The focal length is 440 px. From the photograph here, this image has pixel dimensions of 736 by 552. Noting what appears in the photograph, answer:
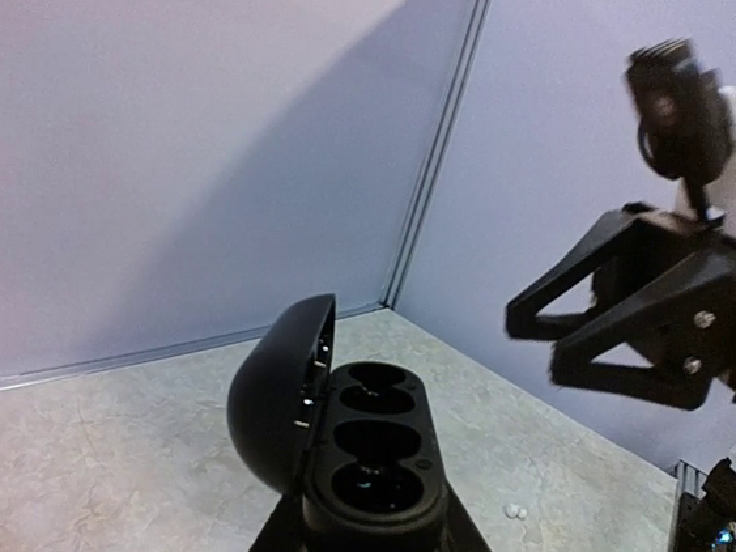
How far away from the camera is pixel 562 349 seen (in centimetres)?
14.8

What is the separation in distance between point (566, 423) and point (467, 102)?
672 millimetres

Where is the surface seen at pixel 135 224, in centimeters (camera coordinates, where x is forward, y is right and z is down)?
(51.3, -29.6, -6.5)

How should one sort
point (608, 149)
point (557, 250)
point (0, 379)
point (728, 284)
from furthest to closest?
point (557, 250) → point (608, 149) → point (0, 379) → point (728, 284)

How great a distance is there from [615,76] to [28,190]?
3.044ft

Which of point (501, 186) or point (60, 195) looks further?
point (501, 186)

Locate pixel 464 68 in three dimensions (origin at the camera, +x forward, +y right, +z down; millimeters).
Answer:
(868, 207, -442)

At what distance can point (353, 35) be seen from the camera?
0.64m

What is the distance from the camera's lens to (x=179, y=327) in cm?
63.7

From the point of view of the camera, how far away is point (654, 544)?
453 millimetres

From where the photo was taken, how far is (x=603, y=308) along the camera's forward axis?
19.2 centimetres

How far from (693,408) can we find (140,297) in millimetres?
614

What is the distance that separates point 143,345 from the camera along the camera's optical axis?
0.60m

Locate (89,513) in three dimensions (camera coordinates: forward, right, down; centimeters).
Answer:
(32.3, -26.2, 22.6)

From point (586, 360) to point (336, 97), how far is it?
62.7cm

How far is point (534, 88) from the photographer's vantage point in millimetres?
790

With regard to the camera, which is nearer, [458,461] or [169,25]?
[169,25]

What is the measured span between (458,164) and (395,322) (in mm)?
361

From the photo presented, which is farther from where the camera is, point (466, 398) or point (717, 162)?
point (466, 398)

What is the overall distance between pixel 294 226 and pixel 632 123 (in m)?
0.63

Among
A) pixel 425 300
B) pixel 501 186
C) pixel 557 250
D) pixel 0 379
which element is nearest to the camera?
pixel 0 379

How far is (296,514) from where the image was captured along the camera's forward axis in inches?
2.90

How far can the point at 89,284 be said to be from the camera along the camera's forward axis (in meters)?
0.49
